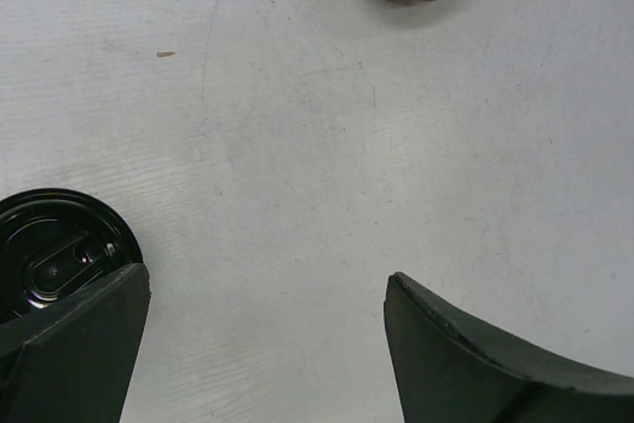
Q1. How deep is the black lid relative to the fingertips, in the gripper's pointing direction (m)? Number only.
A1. 0.073

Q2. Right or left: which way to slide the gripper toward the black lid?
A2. left

